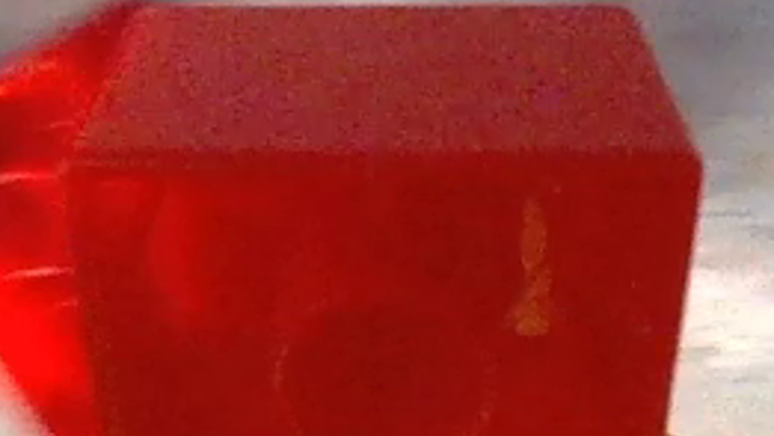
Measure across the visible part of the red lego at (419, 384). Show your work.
Actual size ≈ 3.0 cm
Edge pixels: (102, 384), (668, 384)
Size in pixels = 668 - 102 = 566 px
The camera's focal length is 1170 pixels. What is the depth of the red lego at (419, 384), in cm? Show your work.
Depth = focal length × actual size / size in pixels = 1170 × 3.0 / 566 = 6.2 cm
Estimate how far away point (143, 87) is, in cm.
6.5
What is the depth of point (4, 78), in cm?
11.5
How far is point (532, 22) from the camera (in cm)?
7.1
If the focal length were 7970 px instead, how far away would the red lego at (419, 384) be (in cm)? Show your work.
Depth = focal length × actual size / size in pixels = 7970 × 3.0 / 566 = 42.2 cm
